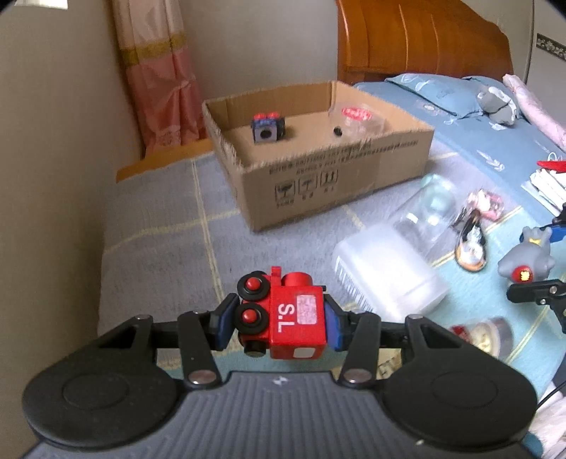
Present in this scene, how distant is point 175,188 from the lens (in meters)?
0.326

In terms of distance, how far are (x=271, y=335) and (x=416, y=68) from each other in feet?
4.882

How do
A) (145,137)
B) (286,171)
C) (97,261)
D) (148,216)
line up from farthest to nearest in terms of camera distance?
1. (145,137)
2. (97,261)
3. (148,216)
4. (286,171)

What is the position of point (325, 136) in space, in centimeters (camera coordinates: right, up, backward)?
(7.0, 15.5, -38.1)

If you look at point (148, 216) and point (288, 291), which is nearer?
point (288, 291)

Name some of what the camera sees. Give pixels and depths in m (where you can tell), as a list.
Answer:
- red toy train (295, 320): 0.124 m
- red-lidded clear tub (356, 115)
- small blue cube toy (268, 129): 0.353 m
- open cardboard box (336, 177): 0.256 m

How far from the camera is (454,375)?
2.01 inches

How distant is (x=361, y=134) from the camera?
0.323 m

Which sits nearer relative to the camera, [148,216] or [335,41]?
[148,216]

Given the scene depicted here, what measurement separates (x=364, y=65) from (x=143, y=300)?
48.93 inches

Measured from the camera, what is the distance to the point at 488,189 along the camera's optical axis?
0.306m

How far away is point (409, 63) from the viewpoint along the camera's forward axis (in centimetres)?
100.8

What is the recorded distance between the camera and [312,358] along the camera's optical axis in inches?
4.93

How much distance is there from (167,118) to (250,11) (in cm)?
63.5

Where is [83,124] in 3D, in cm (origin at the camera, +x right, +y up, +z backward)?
(-36.1, 20.7, -35.0)

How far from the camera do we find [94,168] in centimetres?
38.6

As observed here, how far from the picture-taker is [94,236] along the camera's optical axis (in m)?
0.342

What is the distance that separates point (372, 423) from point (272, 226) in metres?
0.237
